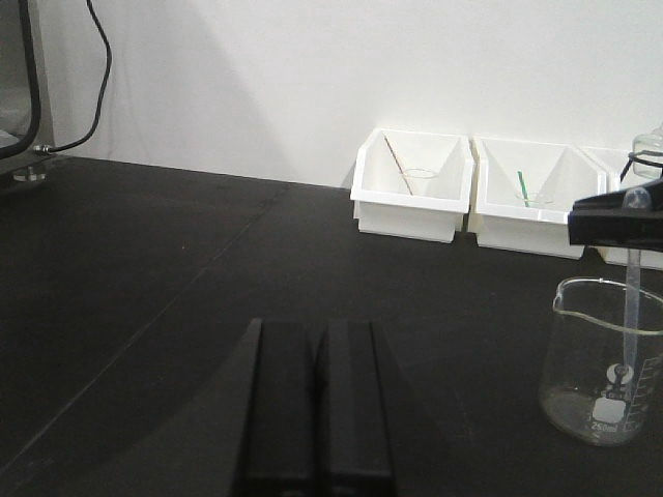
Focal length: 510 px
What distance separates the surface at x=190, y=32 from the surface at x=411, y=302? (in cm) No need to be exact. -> 63 centimeters
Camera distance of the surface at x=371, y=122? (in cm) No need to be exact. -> 88 centimeters
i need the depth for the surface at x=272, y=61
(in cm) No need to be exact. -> 88 centimeters
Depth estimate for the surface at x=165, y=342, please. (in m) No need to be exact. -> 0.45 meters
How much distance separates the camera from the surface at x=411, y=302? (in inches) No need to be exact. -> 21 inches
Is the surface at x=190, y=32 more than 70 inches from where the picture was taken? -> No
